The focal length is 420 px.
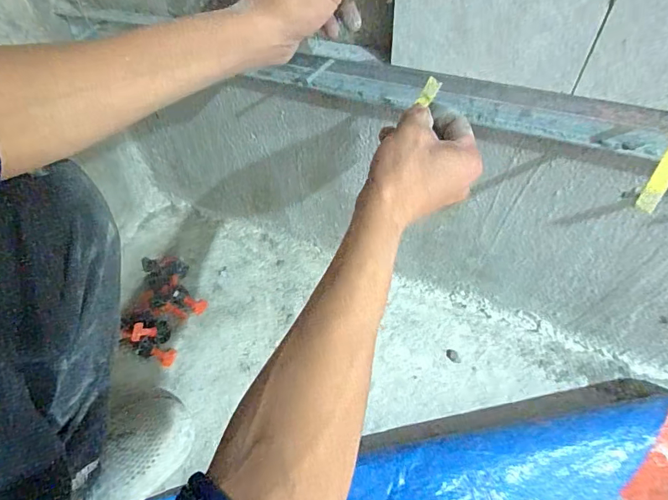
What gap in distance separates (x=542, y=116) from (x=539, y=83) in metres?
0.048

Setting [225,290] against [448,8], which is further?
[225,290]

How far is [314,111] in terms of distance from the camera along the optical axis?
1.641 ft

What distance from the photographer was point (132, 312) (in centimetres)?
66.2

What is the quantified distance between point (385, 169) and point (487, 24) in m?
0.143

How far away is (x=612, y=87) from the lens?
1.082 ft

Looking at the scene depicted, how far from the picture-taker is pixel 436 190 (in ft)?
1.042

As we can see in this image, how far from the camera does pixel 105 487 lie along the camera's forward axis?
1.567ft

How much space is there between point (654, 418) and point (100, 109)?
642 millimetres

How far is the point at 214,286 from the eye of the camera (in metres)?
0.708

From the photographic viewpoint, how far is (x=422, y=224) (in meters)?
0.567

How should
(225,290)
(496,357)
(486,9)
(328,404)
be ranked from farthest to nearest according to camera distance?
1. (225,290)
2. (496,357)
3. (486,9)
4. (328,404)

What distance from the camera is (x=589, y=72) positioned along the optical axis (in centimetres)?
32.8

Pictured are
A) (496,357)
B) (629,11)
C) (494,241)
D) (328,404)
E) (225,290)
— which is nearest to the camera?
(328,404)

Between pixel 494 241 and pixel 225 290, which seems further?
pixel 225 290

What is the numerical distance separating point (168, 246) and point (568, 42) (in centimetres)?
67.6

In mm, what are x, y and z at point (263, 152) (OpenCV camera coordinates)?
(-101, -140, 597)

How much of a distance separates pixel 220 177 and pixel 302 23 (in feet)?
1.382

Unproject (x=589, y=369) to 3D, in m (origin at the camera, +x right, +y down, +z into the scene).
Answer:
(0.343, 0.161, 0.600)

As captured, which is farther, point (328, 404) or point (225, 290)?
point (225, 290)

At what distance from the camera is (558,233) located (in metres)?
0.488

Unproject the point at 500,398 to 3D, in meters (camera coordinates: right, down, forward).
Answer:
(0.220, 0.198, 0.587)

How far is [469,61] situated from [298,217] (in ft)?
1.216
